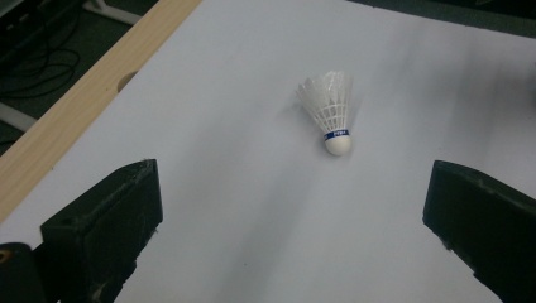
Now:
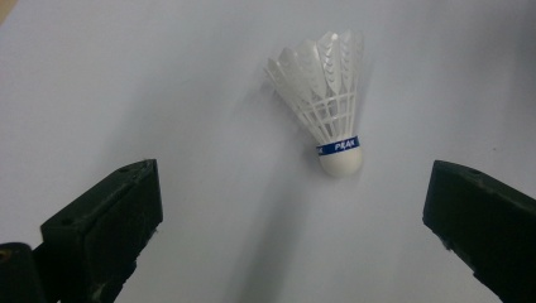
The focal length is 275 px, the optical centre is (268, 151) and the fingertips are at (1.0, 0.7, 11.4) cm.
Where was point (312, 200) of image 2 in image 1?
[316, 173]
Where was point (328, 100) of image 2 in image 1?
[330, 106]
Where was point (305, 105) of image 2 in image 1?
[317, 110]
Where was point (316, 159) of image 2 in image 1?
[323, 143]
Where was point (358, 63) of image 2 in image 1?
[348, 89]
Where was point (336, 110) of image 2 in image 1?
[335, 112]
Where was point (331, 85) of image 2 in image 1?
[333, 98]
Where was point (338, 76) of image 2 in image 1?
[336, 93]
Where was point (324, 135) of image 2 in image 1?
[327, 127]
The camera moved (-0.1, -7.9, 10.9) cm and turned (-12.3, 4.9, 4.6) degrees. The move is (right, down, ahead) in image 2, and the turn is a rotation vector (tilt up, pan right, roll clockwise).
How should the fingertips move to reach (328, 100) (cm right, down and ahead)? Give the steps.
Same point in image 1: (330, 106)
Lens distortion: small
Without the rotation = (330, 106) rotated by (12.3, -4.9, -4.6) degrees = (302, 39)
Shift in y = 39 − 100 = -61 px
Pixels from centre = 39 − 151 = -112 px
Depth = (focal length × move down − pixels from centre × move ahead) / shift = (275 × (-7.9) − (-112) × 10.9) / (-61) = (-2172.5 − (-1220.8)) / (-61) = -951.7 / (-61) = 15.6 cm
Right of the camera = (x − centre x) × depth / focal length = (328 − 268) × 15.6 / 275 = 3.4 cm
Down from the camera = (y − centre y) × depth / focal length = (100 − 151) × 15.6 / 275 = -2.9 cm
From the fingertips = (right, down, depth) − fingertips = (3.4, -2.9, 15.6) − (1.0, 0.7, 11.4) = (2.4, -3.6, 4.2) cm
Between the fingers? no
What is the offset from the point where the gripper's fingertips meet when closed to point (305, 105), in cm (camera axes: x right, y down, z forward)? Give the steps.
Same point in image 1: (317, 110)
Lens distortion: small
Without the rotation = (317, 110) rotated by (12.3, -4.9, -4.6) degrees = (289, 44)
Shift in y = 44 − 105 = -61 px
Pixels from centre = 44 − 151 = -107 px
Depth = (focal length × move down − pixels from centre × move ahead) / shift = (275 × (-7.9) − (-107) × 10.9) / (-61) = (-2172.5 − (-1166.3)) / (-61) = -1006.2 / (-61) = 16.5 cm
Right of the camera = (x − centre x) × depth / focal length = (305 − 268) × 16.5 / 275 = 2.2 cm
Down from the camera = (y − centre y) × depth / focal length = (105 − 151) × 16.5 / 275 = -2.8 cm
From the fingertips = (right, down, depth) − fingertips = (2.2, -2.8, 16.5) − (1.0, 0.7, 11.4) = (1.2, -3.5, 5.1) cm
Between the fingers? no
